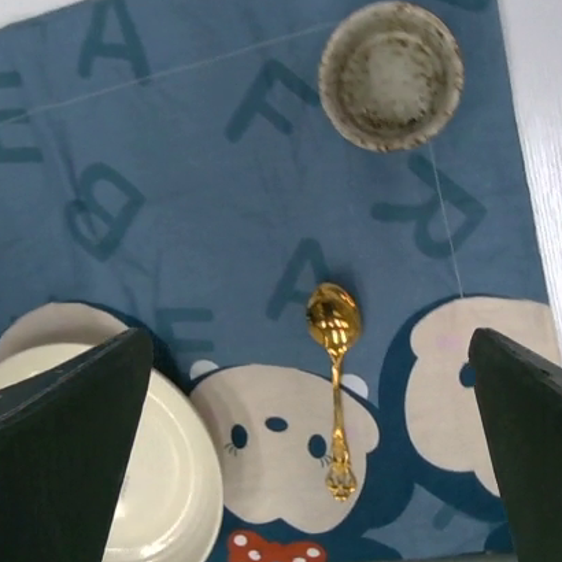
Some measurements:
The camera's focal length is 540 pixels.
**Question:** Which way should the gripper drift, left or right, to steer clear of the speckled cup?
**Answer:** Left

**Question:** Hand placement for shoving the speckled cup away from the gripper: left or right side of it, from the camera's view?
**Answer:** Left

